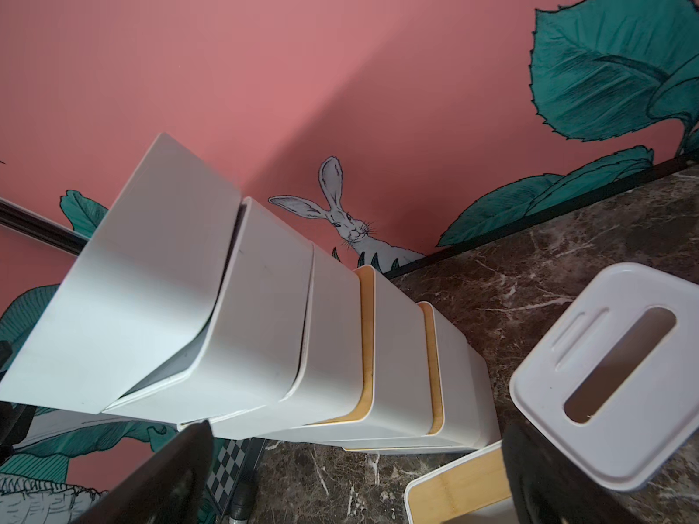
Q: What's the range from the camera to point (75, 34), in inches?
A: ~14.8 inches
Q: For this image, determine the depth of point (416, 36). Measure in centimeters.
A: ~32.7 centimeters
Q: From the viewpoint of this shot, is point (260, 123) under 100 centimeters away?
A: yes
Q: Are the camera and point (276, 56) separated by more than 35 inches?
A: no
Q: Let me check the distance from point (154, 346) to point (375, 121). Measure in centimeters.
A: ~36.7 centimeters
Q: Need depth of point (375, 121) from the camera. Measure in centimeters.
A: ~41.1 centimeters
